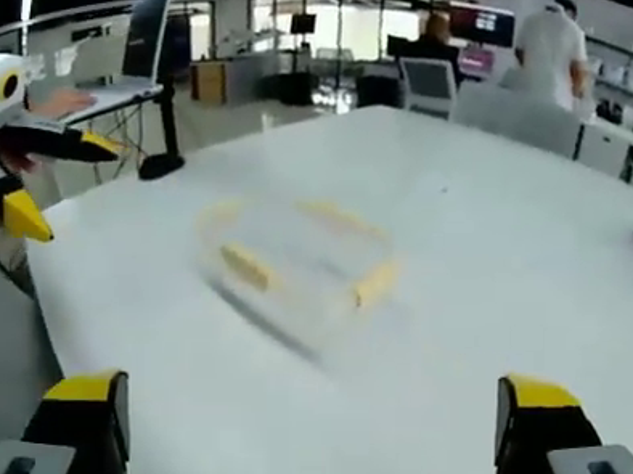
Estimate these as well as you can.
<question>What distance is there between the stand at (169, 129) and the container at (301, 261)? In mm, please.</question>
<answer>721 millimeters</answer>
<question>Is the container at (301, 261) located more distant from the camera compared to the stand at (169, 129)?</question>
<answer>no</answer>
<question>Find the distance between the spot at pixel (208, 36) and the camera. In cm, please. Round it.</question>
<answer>515 centimeters</answer>
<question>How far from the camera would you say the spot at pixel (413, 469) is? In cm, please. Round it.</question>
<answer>19 centimeters</answer>
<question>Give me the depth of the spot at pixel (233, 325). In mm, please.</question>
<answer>299 millimeters</answer>
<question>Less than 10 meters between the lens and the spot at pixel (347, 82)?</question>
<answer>yes</answer>
